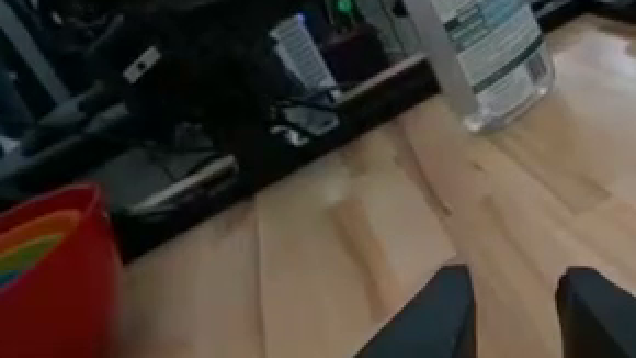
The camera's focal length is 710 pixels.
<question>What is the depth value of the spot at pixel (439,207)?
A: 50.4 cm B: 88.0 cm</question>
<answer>A</answer>
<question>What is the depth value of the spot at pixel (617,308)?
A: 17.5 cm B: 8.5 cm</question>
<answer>B</answer>
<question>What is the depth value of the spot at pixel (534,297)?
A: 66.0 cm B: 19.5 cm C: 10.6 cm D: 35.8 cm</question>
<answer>D</answer>
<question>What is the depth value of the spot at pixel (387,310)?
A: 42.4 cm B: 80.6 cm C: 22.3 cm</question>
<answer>A</answer>
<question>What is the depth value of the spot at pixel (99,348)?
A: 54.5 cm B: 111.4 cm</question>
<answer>A</answer>
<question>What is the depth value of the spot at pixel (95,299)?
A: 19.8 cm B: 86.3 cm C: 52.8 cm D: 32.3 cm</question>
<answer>C</answer>
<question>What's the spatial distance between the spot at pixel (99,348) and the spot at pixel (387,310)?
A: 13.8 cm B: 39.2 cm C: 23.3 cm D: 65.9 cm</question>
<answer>C</answer>
